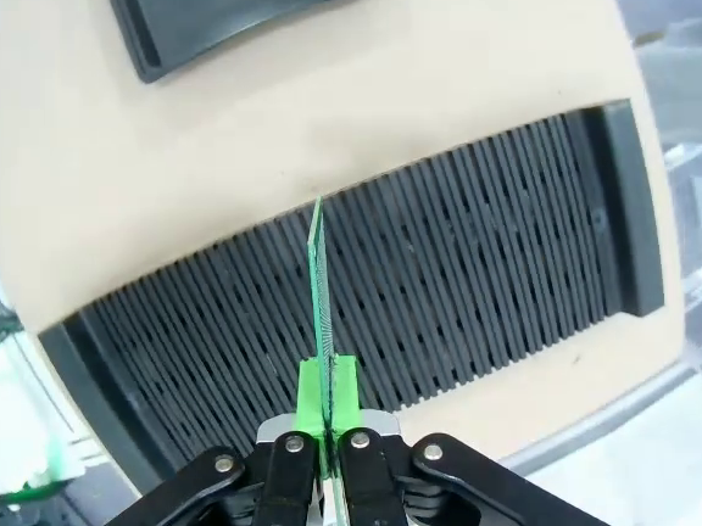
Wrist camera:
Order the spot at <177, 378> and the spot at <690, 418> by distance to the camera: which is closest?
spot at <177, 378>
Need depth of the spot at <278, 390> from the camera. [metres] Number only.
0.33
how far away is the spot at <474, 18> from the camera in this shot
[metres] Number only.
0.29
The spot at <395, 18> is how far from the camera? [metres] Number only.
0.29
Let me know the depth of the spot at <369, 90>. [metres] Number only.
0.30
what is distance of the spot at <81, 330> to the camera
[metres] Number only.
0.30
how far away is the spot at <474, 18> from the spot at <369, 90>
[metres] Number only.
0.10
